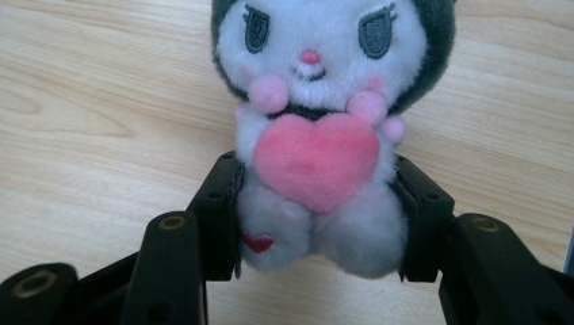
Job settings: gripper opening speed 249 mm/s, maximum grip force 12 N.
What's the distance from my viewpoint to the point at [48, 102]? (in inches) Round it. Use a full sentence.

From the lens, the point at [48, 102] is about 6 inches away.

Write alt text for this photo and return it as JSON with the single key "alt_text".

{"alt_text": "A plush toy with a pink heart on its front, held between black gripper jaws above a light wood-grain surface."}

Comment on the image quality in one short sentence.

The image is a little soft and grainy, but the main subject is still easy to make out.

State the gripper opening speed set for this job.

249 mm/s

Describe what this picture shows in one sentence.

A black gripper has its two jaws on either side of a soft toy with a dark hood, a pale face and a pink heart, with a light wood-grain surface behind it.

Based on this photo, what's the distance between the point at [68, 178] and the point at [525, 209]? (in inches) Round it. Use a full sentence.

The segment joining the point at [68, 178] and the point at [525, 209] has a length of 9 inches.

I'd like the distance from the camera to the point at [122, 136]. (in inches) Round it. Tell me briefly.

The point at [122, 136] sits 6 inches from the camera.

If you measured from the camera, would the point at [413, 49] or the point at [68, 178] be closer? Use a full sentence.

Looking at the point at [413, 49] and the point at [68, 178], what sits nearer the lens is the point at [413, 49].

